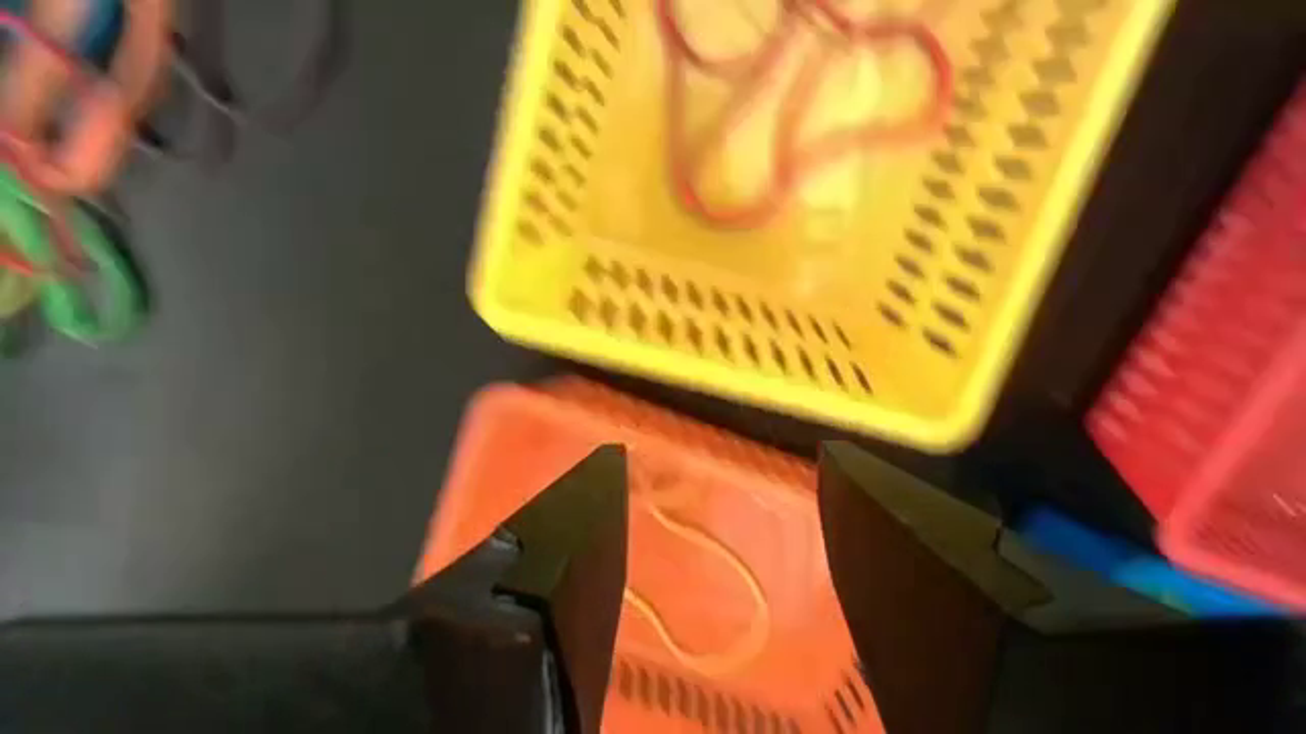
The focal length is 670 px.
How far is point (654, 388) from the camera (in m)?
0.206
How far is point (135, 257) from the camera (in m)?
0.196
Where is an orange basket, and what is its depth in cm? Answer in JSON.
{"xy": [674, 592], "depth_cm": 22.1}
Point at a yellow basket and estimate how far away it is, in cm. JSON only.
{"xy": [819, 266], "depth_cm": 18.9}
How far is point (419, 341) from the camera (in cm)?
20.2
